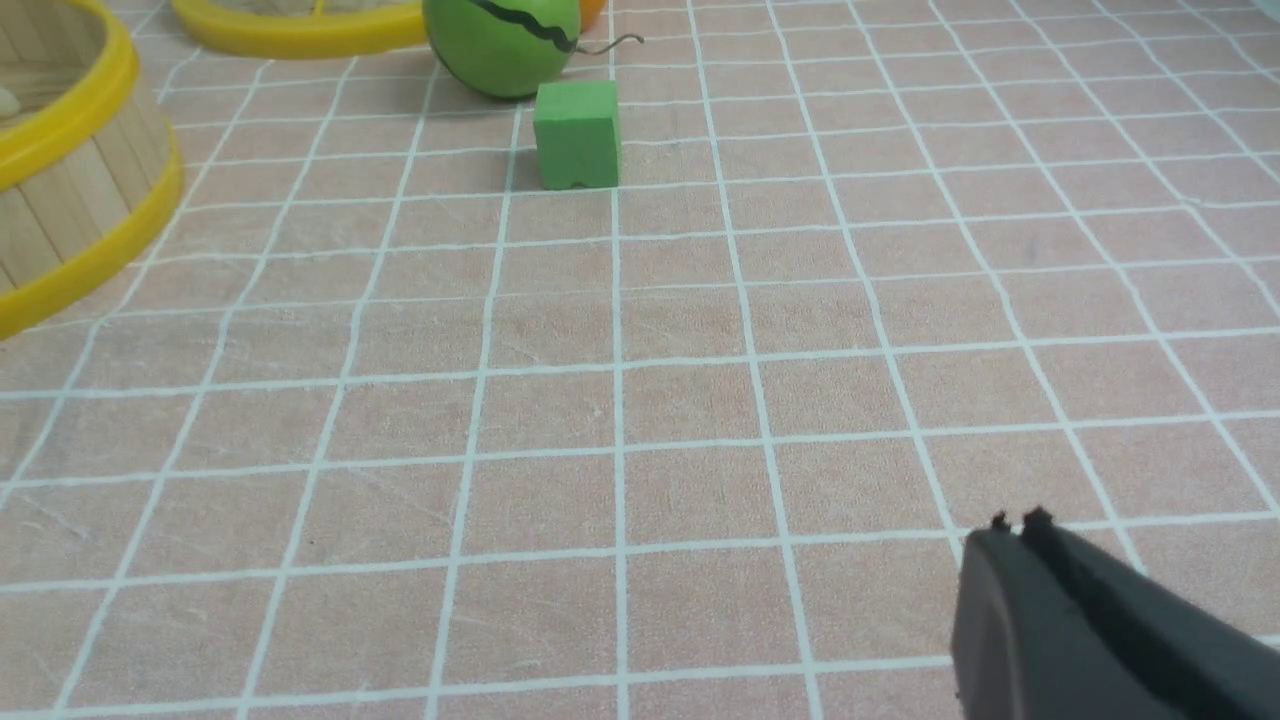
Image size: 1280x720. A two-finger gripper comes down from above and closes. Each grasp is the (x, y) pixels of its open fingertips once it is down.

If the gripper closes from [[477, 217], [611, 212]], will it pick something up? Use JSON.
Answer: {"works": false, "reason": "misses"}

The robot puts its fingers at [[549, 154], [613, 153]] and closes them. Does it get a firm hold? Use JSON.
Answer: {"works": false, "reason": "too_narrow"}

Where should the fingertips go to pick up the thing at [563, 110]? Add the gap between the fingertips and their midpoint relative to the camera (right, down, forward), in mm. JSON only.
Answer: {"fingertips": [[519, 156], [642, 152]], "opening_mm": 56, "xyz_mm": [-36, -102, 417]}

